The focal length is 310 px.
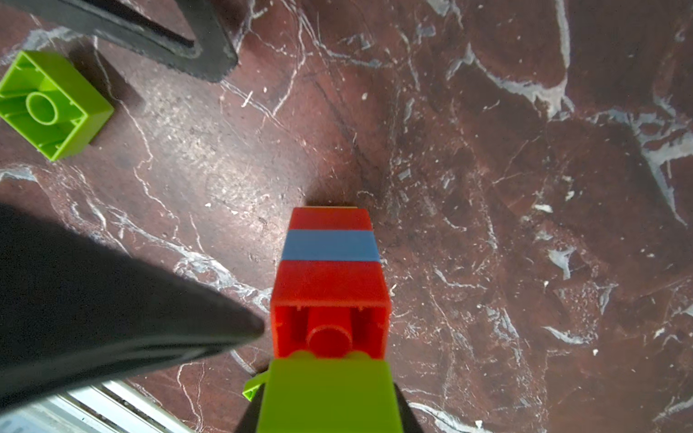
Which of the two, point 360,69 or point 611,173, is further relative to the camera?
point 611,173

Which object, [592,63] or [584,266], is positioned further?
[584,266]

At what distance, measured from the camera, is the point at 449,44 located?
5.84 inches

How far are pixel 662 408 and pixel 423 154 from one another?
28.5 cm

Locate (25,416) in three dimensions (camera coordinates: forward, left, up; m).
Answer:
(0.233, 0.266, -0.154)

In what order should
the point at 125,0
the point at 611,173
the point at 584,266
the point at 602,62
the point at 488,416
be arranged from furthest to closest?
the point at 488,416, the point at 584,266, the point at 611,173, the point at 602,62, the point at 125,0

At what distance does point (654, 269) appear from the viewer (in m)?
0.203

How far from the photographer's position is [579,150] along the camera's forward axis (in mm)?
171

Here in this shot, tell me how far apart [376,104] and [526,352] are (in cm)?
19.7

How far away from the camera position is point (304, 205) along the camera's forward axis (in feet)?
0.576

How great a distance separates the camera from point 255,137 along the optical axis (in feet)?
0.524

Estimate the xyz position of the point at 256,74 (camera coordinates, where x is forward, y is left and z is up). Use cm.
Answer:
(14.8, 4.4, 6.4)

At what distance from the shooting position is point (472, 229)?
18.7 cm

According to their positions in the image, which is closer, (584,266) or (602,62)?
(602,62)

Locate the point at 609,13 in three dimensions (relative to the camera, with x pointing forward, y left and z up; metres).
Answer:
(0.147, -0.117, 0.084)

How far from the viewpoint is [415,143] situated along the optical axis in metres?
0.165

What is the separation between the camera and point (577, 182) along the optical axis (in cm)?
17.8

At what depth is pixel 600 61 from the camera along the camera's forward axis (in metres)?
0.155

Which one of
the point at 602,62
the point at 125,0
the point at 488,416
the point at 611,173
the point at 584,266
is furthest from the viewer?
the point at 488,416

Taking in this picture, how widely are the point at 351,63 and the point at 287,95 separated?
0.034 metres

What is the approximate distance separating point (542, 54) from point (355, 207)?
11.2 cm

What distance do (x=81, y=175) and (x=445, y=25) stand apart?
203 mm

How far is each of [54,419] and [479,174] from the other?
367mm
